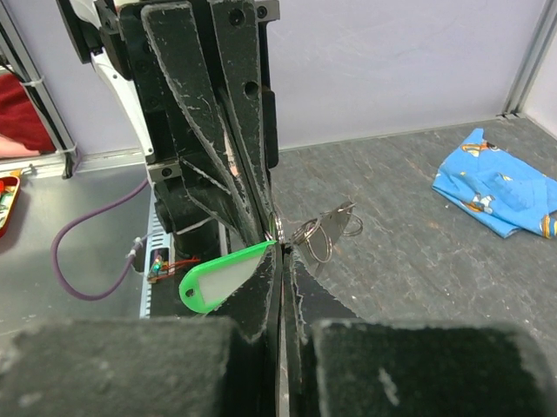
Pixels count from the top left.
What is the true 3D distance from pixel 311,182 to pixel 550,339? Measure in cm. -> Around 43.1 cm.
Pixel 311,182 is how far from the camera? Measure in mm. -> Around 707 mm.
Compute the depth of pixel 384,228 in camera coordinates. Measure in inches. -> Around 24.2 in.
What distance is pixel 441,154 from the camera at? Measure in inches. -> Around 29.6 in.
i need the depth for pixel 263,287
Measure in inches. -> Around 3.9 in.
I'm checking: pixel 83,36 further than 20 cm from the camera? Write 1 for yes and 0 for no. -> 1
